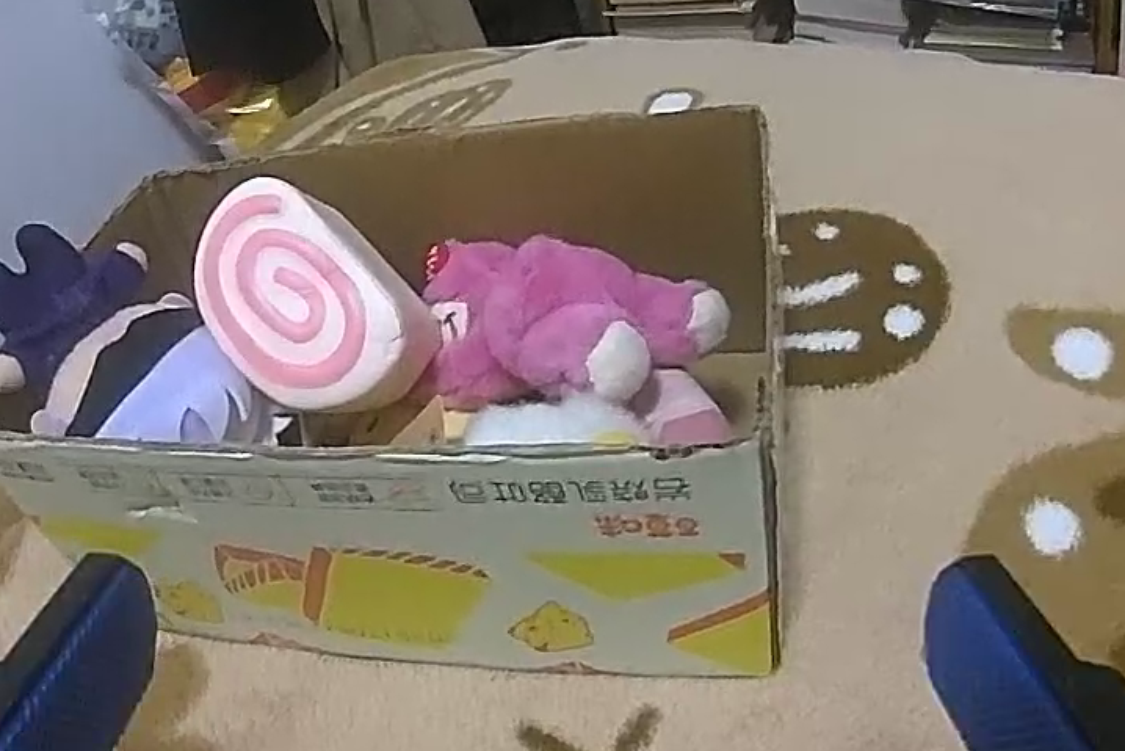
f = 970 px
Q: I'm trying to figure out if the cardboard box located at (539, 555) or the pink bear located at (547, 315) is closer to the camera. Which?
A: the cardboard box
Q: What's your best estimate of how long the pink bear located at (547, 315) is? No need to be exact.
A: 9 centimeters
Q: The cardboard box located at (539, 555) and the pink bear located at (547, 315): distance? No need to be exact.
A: 7 centimeters
